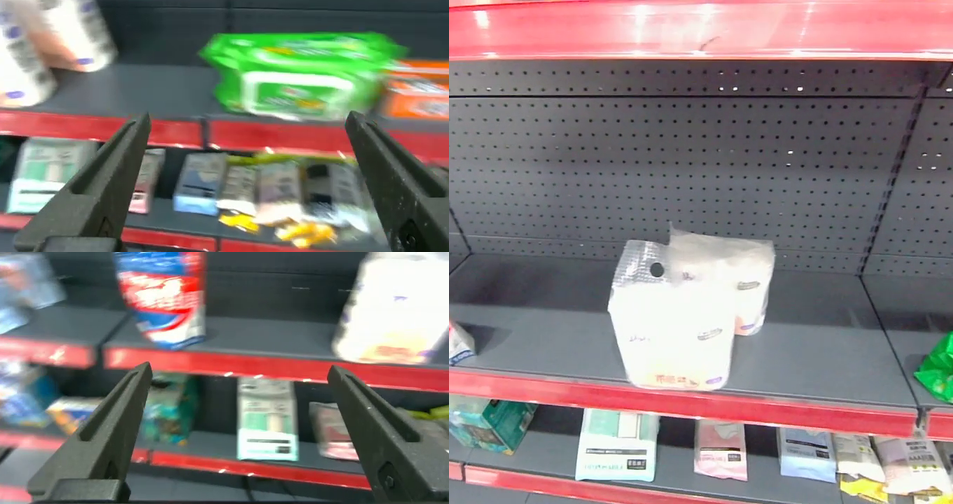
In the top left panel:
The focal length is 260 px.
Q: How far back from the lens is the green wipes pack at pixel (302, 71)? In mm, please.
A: The depth is 280 millimetres.
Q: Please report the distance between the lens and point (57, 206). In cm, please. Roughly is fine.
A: Roughly 8 centimetres.
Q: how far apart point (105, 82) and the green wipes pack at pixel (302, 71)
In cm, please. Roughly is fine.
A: approx 33 centimetres
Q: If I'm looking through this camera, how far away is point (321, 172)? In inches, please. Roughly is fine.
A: I'd say 25 inches.
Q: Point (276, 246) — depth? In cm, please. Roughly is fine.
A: Approximately 61 centimetres.
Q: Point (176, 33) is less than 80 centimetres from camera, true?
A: Yes
